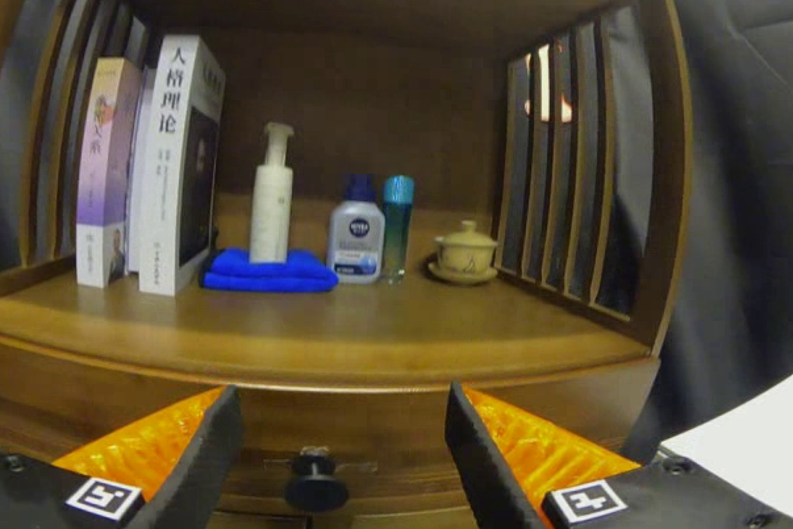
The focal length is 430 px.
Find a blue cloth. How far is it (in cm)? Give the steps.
Location: (296, 275)
Edge pixels: (207, 270), (330, 270)
Span in the image = 330 - 207 = 123 px
Physical span ≈ 12.5 cm
Depth = focal length * physical span / span in the image = 430 * 12.5 / 123 = 43.7 cm
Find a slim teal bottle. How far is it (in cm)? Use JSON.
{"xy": [401, 187], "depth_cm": 50.4}
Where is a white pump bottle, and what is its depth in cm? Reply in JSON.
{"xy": [272, 180], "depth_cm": 47.5}
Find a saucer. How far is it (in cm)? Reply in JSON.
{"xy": [442, 273], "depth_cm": 52.7}
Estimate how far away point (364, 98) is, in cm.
59.5
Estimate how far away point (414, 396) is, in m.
0.24
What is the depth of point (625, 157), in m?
1.05
